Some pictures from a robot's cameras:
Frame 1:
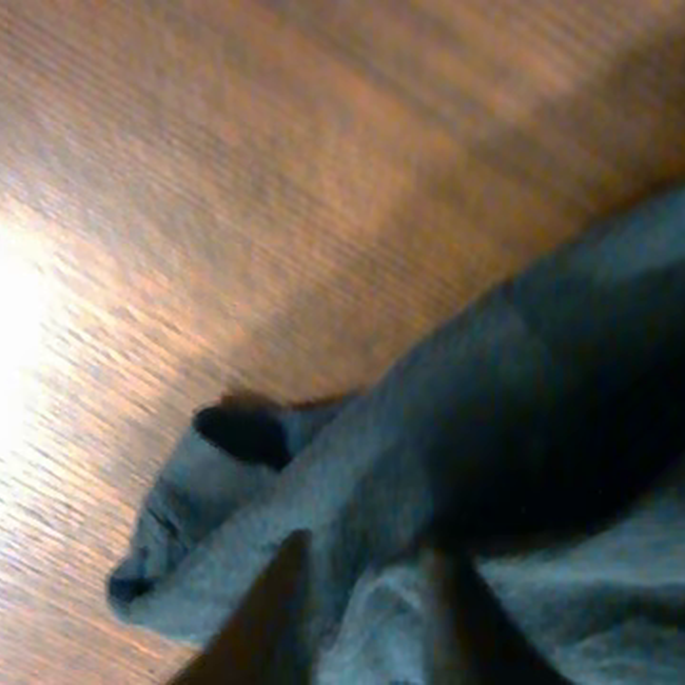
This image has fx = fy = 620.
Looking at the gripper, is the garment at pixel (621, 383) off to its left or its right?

right

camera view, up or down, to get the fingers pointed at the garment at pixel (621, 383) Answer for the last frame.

up

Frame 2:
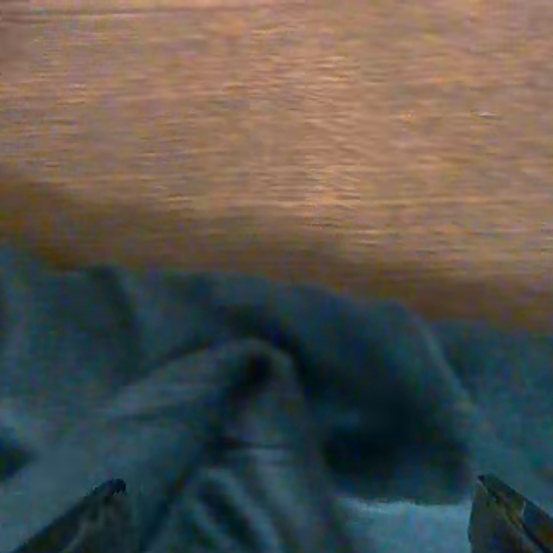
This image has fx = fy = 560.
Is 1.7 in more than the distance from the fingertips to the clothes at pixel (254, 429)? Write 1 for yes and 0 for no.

1

